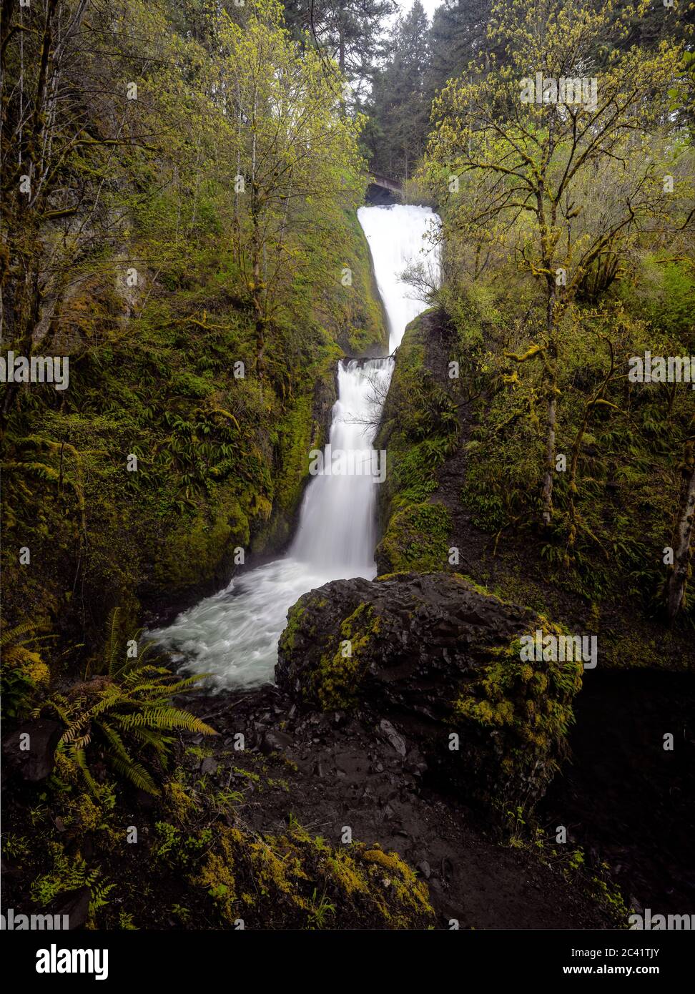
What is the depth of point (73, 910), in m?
2.039
